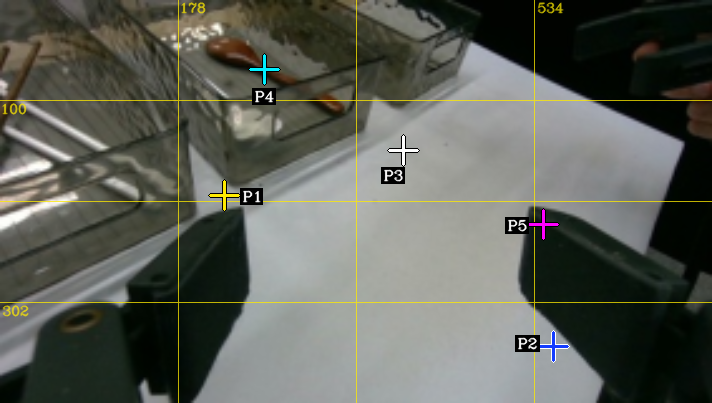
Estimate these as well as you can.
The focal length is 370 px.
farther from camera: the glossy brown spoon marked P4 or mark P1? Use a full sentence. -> Between the glossy brown spoon marked P4 and mark P1, the greater distance from the camera belongs to the glossy brown spoon marked P4.
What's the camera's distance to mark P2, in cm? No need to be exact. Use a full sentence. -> The estimated depth of mark P2 from the camera is 24 centimetres.
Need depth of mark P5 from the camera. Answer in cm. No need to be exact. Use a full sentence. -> Mark P5 lies at roughly 8 centimetres from the camera.
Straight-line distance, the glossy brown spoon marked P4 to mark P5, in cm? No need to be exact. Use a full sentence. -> Between the glossy brown spoon marked P4 and mark P5, the distance is 36 centimetres.
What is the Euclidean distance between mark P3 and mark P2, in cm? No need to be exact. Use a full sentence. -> The real-world distance between mark P3 and mark P2 is approximately 20 centimetres.
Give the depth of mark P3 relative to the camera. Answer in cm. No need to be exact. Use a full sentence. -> The picture puts mark P3 at a depth of 35 centimetres.
